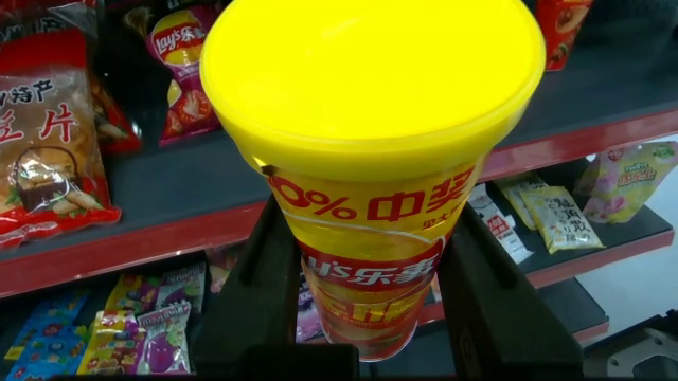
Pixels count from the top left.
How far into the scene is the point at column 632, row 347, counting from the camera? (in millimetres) The range from the camera to the point at column 632, row 347 is 351 mm.
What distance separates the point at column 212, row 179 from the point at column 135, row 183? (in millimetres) The vector from the point at column 212, row 179 to the point at column 135, row 183 has a length of 103 mm.
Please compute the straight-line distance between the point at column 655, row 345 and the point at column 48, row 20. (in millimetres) The Euclidean distance from the point at column 655, row 345 to the point at column 48, row 20 measures 798 mm.
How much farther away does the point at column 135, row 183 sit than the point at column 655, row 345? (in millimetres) Behind the point at column 655, row 345, at a greater camera distance, sits the point at column 135, row 183, by 87 mm.
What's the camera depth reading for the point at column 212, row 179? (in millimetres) Relative to the camera, the point at column 212, row 179 sits at a depth of 427 mm.
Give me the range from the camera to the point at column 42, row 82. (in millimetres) From the lens, the point at column 42, row 82 is about 403 mm away.
